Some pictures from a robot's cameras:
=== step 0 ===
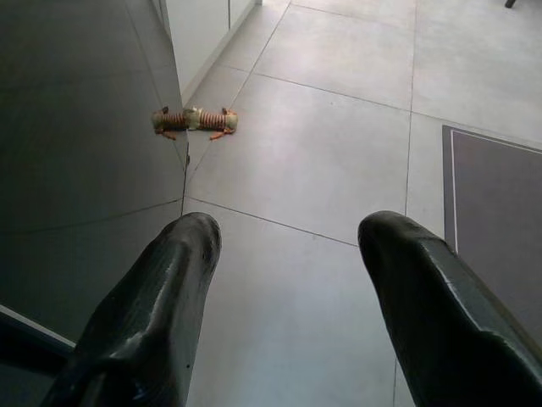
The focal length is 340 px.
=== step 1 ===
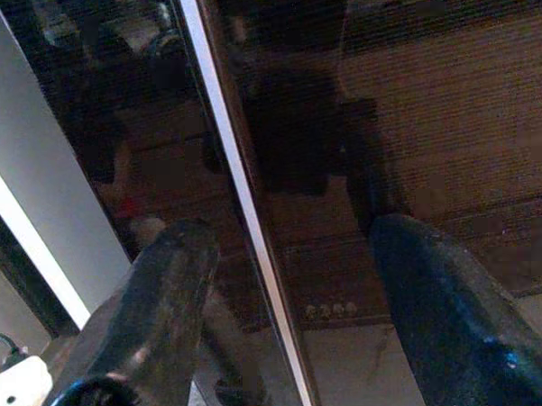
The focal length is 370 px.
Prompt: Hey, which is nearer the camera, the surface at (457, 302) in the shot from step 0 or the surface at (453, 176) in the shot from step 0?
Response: The surface at (457, 302) in the shot from step 0.

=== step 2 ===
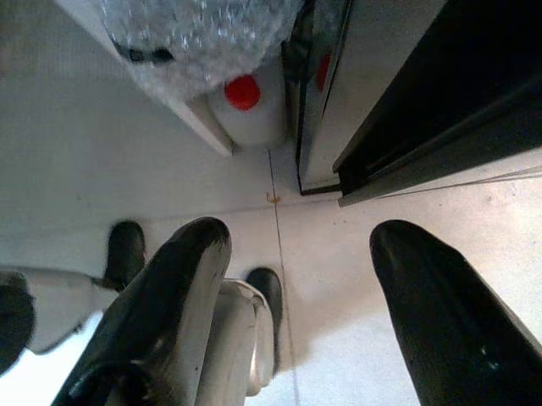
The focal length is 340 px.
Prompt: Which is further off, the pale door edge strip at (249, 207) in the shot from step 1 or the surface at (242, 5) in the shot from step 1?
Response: The pale door edge strip at (249, 207) in the shot from step 1.

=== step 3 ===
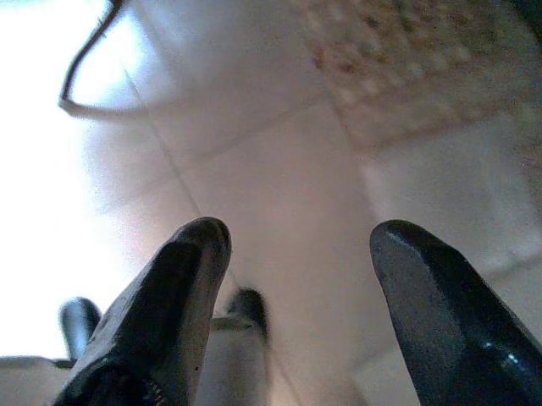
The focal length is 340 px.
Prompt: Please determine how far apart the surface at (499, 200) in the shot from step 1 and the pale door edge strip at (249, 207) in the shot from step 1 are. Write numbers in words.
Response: Seven centimetres.

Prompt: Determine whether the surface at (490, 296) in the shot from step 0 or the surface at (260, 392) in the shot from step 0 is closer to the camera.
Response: The surface at (490, 296) in the shot from step 0.

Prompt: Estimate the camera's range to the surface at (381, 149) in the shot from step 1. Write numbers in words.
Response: Nine centimetres.

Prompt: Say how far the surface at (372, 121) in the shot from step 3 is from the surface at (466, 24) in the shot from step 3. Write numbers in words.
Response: Thirty-seven centimetres.

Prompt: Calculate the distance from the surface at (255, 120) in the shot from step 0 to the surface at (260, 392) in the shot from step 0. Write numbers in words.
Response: Seventy-four centimetres.

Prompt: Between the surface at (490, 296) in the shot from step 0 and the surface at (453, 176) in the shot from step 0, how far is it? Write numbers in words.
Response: One hundred five centimetres.

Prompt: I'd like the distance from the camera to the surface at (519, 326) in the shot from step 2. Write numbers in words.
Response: Six centimetres.

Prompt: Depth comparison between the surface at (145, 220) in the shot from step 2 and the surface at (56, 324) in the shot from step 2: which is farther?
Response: The surface at (145, 220) in the shot from step 2.

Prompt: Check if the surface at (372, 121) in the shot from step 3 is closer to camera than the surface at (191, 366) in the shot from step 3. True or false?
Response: False.

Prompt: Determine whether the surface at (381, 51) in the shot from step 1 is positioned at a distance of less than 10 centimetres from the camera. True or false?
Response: True.

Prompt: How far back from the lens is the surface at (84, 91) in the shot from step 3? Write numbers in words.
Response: Sixty-three centimetres.

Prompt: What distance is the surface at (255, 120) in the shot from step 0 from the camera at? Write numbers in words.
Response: One hundred six centimetres.

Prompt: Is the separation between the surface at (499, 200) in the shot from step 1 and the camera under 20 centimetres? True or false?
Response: True.

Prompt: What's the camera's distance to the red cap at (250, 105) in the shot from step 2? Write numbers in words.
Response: Forty-two centimetres.

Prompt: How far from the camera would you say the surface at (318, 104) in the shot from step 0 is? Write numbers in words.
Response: One hundred twelve centimetres.

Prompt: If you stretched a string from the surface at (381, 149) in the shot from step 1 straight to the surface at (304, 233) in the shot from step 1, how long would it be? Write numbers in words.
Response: Three centimetres.

